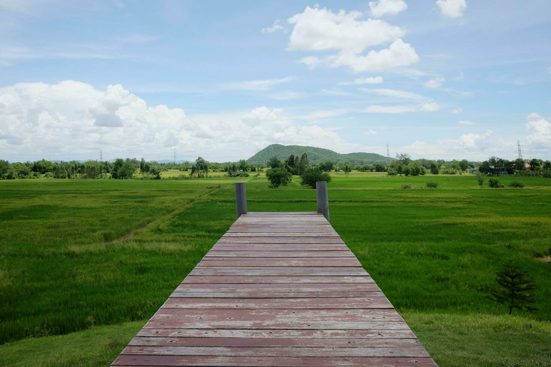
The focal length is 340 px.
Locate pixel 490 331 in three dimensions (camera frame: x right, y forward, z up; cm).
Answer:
(317, 496, -219)

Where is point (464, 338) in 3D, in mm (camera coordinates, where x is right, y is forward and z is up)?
(2647, 4711, -2175)

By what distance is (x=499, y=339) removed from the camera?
4.71 metres

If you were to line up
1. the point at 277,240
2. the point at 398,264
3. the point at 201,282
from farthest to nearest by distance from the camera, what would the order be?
the point at 398,264 → the point at 277,240 → the point at 201,282

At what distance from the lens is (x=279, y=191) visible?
39844 millimetres

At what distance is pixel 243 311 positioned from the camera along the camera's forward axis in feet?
8.52

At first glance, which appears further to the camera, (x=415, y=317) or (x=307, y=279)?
(x=415, y=317)

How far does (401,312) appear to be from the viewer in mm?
6434

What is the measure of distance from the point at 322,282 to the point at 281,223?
11.5 ft

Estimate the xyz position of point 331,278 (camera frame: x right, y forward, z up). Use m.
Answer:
(0.57, 3.40, -0.96)

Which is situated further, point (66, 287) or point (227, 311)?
point (66, 287)

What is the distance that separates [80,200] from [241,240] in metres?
33.0

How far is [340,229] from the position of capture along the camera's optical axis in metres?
16.5

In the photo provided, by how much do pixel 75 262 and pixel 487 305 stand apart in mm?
12232

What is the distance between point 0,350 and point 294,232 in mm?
4953

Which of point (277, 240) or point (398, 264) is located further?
point (398, 264)

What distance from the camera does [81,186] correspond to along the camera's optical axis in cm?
5134

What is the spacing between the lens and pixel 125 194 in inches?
1538

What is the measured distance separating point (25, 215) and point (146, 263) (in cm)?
1803

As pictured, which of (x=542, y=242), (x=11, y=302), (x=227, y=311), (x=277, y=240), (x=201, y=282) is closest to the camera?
(x=227, y=311)

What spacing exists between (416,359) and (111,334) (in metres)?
5.14

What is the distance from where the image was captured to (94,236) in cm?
1600

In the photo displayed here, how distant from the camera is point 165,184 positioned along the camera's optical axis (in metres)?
58.0
